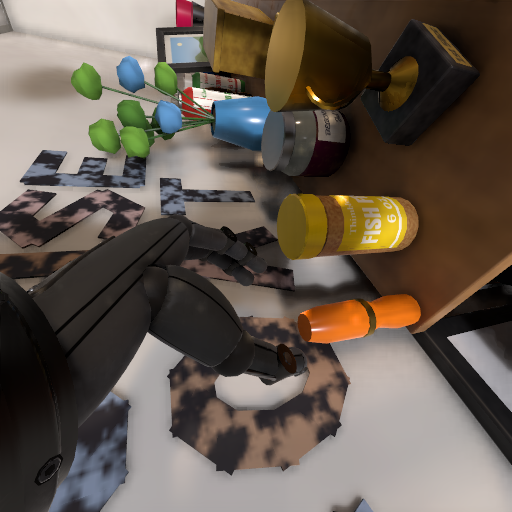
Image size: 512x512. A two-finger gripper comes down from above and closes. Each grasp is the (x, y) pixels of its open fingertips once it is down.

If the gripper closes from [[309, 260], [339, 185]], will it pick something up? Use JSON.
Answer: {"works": true}

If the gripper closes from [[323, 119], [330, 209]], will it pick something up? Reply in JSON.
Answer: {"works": false, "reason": "finger_hits_object"}

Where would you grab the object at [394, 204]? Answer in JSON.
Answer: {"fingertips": [[322, 180], [322, 270]]}

